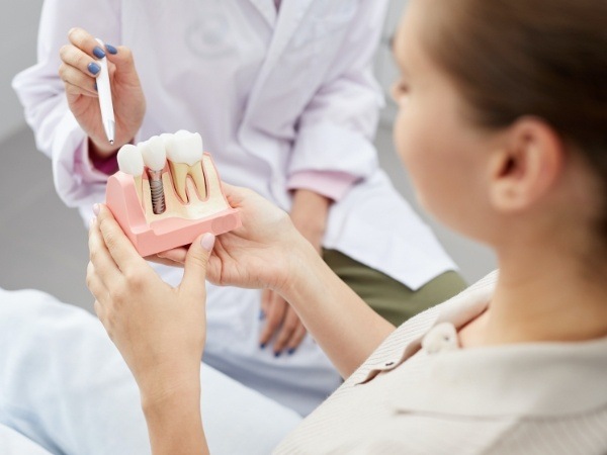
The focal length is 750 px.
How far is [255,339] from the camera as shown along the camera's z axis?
1.08 m

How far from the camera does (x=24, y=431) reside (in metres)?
0.93

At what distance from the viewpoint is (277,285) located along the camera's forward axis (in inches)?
32.2

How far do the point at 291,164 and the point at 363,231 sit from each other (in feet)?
0.50

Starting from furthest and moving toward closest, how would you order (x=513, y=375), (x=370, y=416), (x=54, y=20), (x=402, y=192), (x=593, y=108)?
(x=402, y=192), (x=54, y=20), (x=370, y=416), (x=513, y=375), (x=593, y=108)

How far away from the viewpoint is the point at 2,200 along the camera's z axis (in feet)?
5.79

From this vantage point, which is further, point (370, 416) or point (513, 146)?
point (370, 416)

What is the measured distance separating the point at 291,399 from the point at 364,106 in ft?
1.58

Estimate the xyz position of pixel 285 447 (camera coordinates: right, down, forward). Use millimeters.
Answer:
(-16, 197, 675)

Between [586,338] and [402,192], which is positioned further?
[402,192]

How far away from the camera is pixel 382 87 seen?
214 cm

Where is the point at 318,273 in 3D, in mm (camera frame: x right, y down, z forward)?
(16, 51, 840)

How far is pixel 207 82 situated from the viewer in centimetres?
107

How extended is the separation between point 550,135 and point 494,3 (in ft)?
0.26

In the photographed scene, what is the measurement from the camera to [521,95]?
1.36 ft

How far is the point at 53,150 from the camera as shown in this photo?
1.06 metres

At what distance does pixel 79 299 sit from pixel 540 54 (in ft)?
4.43

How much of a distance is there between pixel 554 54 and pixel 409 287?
73 cm

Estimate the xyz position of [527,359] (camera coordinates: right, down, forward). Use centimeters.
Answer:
(15, 9, 51)

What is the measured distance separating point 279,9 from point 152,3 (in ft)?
0.60

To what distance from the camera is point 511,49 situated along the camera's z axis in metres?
0.41

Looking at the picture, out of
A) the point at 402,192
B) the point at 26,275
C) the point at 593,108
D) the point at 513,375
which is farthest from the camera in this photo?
the point at 402,192

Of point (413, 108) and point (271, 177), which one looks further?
point (271, 177)
